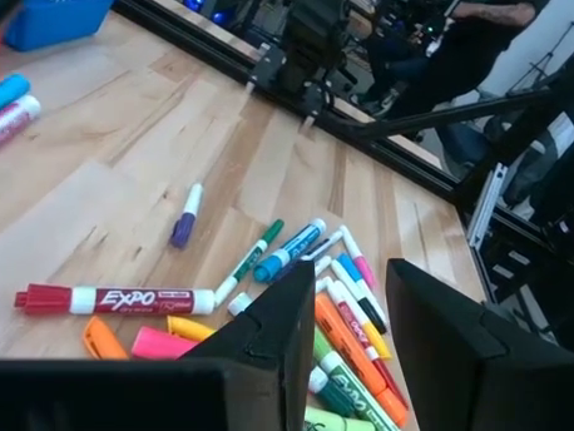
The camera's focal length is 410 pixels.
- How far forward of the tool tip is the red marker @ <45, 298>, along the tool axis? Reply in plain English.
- The forward distance from the fingertips along the gripper's pointing direction to the red marker @ <45, 298> is 0.112 meters.
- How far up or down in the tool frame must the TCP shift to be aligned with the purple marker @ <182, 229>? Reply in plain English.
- The up/down offset of the purple marker @ <182, 229> from the tool axis, in the tool frame, is 0.079 meters down.
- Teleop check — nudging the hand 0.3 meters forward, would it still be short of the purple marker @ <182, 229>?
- no
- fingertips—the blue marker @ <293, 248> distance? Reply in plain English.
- The distance from the fingertips to the blue marker @ <293, 248> is 0.287 meters.
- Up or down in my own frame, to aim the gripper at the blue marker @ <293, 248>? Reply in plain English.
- To aim directly at the blue marker @ <293, 248>, the end effector must shift, in its own frame, down.
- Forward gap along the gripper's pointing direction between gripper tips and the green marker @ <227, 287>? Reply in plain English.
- The axial distance from the jaws to the green marker @ <227, 287> is 0.190 meters.
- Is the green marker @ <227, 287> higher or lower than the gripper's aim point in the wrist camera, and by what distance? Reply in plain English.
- The TCP, moving up or down in the tool frame to center on the green marker @ <227, 287>, needs to go 0.116 meters down.
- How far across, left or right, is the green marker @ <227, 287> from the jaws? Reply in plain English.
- With respect to the gripper tips, the lateral displacement of the green marker @ <227, 287> is 0.083 meters to the left.
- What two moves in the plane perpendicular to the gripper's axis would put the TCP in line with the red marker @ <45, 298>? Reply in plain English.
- Aligning the claw with the red marker @ <45, 298> in the gripper's frame takes 0.174 meters to the left and 0.078 meters down.
